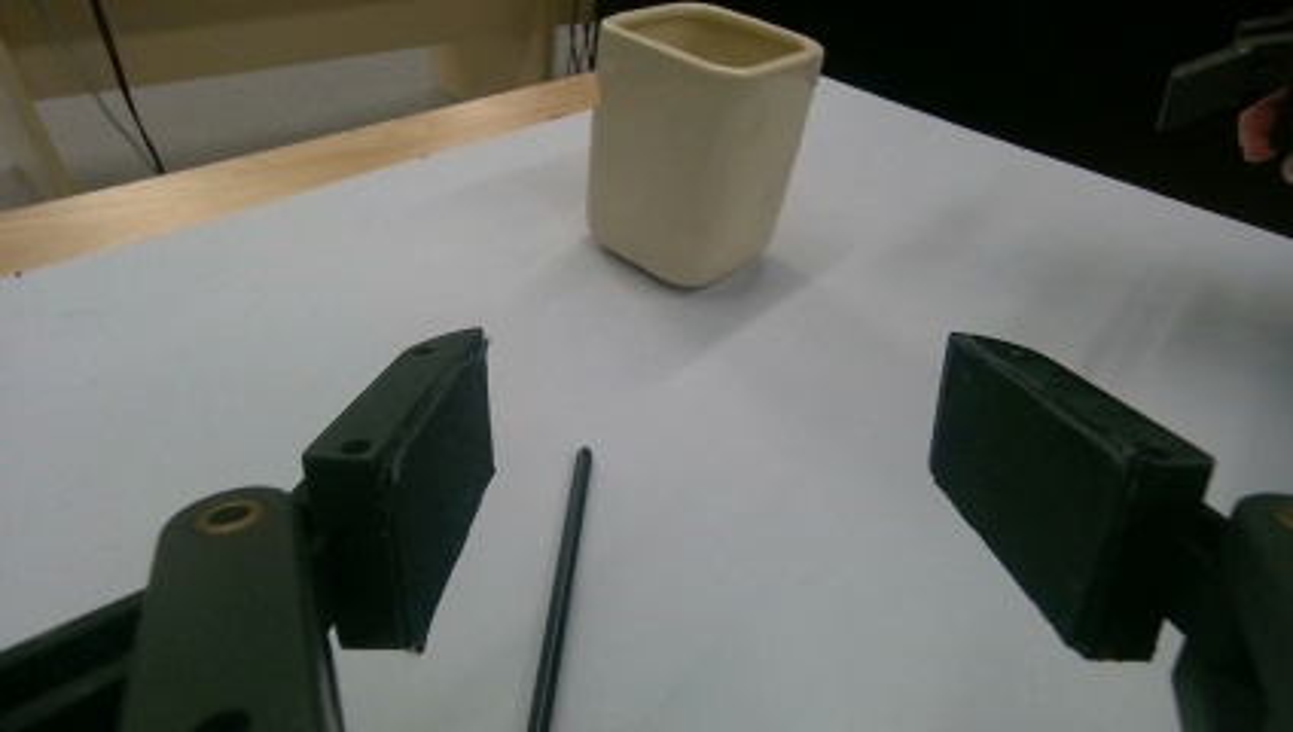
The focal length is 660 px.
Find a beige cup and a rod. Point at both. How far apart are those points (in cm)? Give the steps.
Beige cup: pixel (705, 74), depth ~ 26.0 cm
Rod: pixel (559, 605), depth ~ 19.7 cm
Offset in the image plane ~ 19.3 cm
Depth offset = 26.0 - 19.7 = 6.3 cm
Straight-line distance = sqrt(offset in the image plane**2 + depth offset**2) = sqrt(19.3**2 + 6.3**2) = 20.3 cm
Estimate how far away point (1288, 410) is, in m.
0.32
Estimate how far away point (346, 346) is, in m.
0.27
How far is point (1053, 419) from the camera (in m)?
0.08
